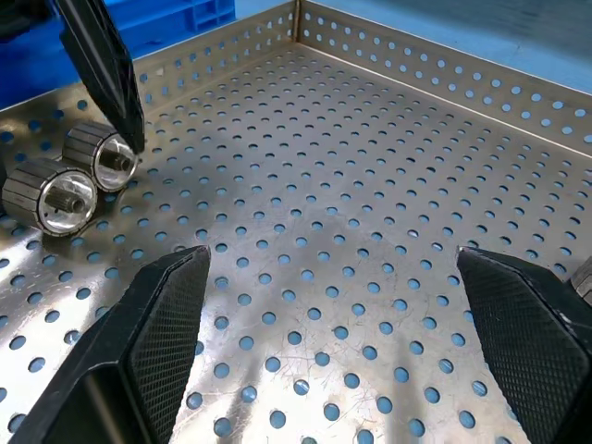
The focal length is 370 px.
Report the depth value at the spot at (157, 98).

26.3 centimeters

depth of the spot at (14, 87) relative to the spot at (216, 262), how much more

4.1 centimeters

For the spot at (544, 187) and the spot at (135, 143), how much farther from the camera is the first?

7.4 centimeters

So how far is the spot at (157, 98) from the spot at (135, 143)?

11.4 centimeters

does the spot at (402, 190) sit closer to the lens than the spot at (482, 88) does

yes

